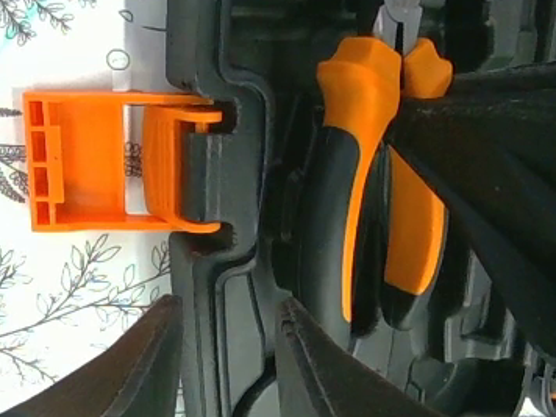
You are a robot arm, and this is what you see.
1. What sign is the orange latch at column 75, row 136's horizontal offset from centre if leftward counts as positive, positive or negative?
Positive
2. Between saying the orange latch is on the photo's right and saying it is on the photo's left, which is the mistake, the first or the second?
The first
